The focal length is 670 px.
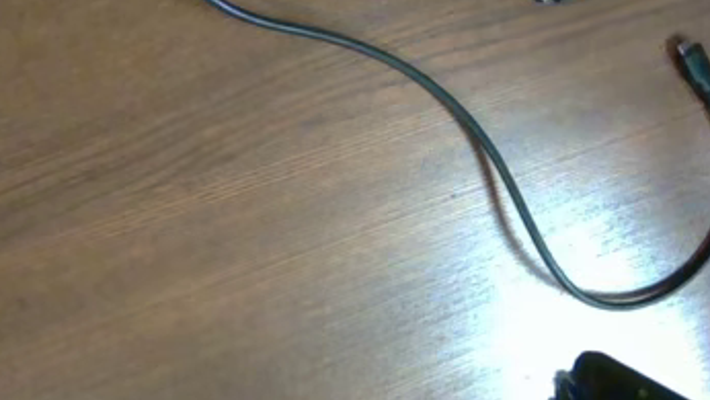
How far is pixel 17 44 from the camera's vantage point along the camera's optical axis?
0.996 ft

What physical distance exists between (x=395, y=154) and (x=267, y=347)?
0.129m

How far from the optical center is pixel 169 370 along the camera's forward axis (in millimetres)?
361

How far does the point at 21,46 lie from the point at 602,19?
325 mm

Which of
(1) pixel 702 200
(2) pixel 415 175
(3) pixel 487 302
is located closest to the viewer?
(2) pixel 415 175

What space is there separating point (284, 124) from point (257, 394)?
0.153 metres

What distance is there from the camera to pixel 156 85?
33.0 centimetres

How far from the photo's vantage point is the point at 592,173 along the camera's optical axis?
424 millimetres

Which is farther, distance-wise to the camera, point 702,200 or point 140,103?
point 702,200

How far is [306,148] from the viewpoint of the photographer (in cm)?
36.2

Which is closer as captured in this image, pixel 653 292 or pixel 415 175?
pixel 415 175

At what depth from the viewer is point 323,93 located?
36.0cm

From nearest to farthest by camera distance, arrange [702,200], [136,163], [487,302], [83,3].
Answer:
[83,3]
[136,163]
[487,302]
[702,200]

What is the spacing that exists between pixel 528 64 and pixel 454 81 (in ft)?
0.153

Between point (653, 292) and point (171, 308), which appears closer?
point (171, 308)

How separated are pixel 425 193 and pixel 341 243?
5.6cm

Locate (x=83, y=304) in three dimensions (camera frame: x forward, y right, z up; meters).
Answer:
(0.338, -0.143, -0.055)

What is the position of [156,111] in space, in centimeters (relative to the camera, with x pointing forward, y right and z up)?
(33.2, -10.2, 4.5)

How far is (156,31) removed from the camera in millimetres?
325

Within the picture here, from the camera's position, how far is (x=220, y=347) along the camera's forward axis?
36.8cm

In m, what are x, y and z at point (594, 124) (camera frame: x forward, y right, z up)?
(0.418, 0.140, 0.046)

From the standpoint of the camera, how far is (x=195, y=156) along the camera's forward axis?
0.343 m

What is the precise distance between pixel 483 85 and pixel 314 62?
10.0 centimetres
